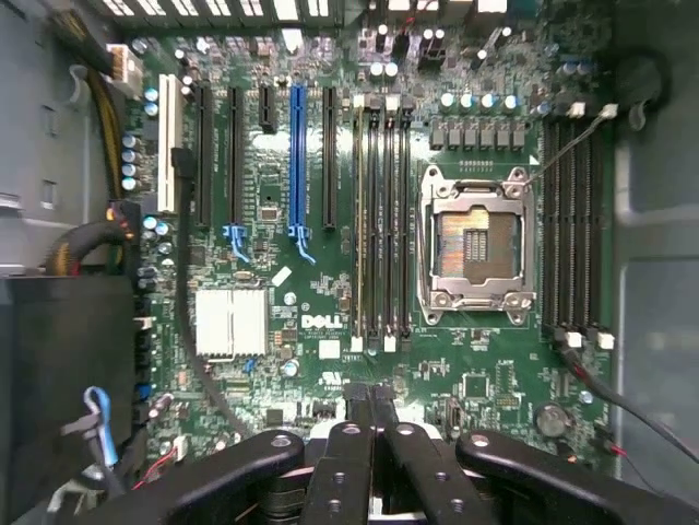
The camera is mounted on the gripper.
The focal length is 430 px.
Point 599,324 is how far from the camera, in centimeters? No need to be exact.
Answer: Somewhere near 28 cm.
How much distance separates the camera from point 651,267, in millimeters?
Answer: It's about 252 mm away.
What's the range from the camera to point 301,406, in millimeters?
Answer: 284 mm or so.
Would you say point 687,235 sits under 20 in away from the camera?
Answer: yes
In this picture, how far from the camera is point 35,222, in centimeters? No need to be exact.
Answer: Point 35,222 sits about 21 cm away.
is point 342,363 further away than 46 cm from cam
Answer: no
